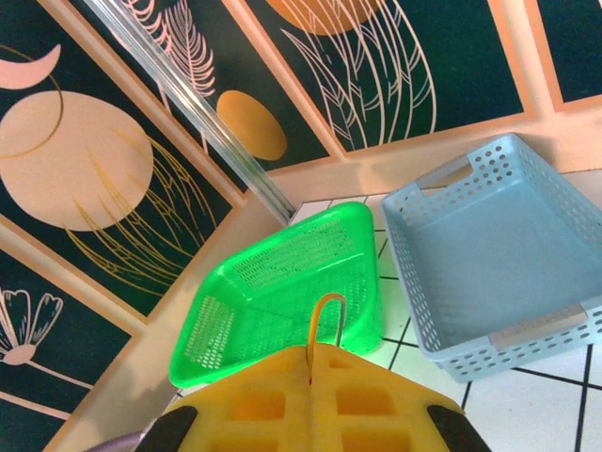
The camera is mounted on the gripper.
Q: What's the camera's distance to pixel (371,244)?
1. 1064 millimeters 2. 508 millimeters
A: 2.
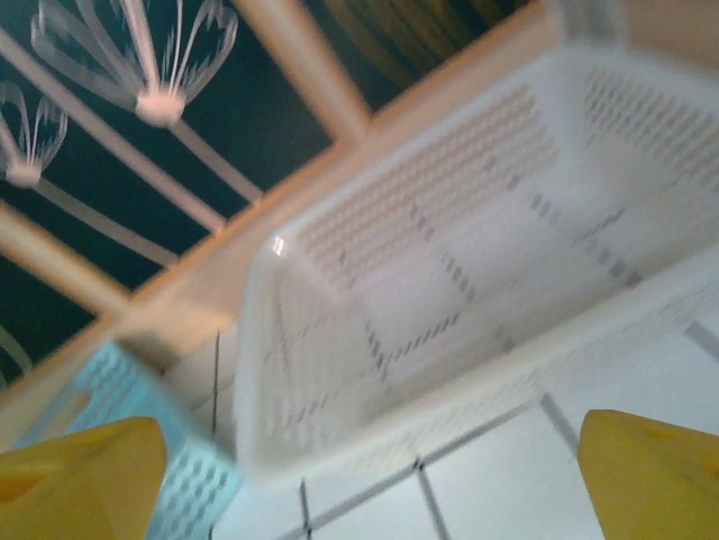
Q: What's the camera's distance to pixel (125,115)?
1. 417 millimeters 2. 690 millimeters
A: 1.
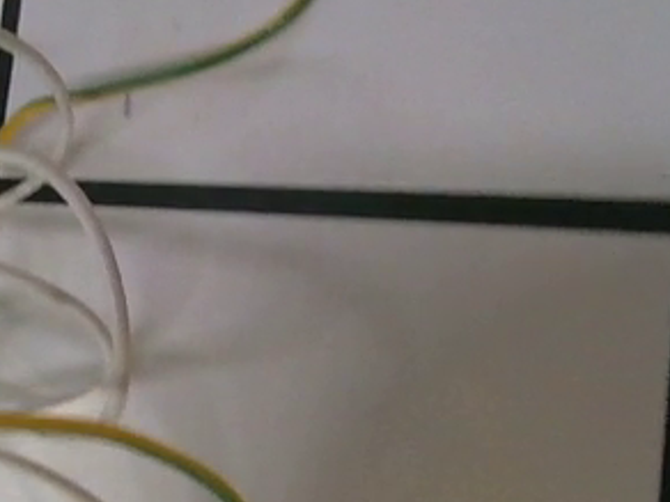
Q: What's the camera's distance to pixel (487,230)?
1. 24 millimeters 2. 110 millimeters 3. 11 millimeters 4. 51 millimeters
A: 2.
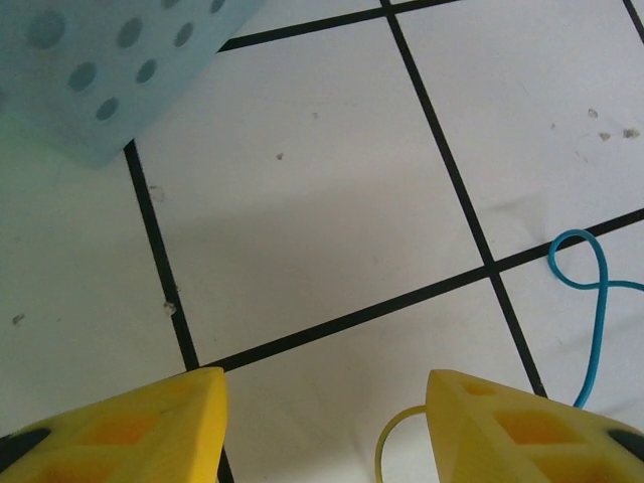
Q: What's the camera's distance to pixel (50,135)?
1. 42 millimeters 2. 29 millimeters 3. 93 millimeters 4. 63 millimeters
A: 3.
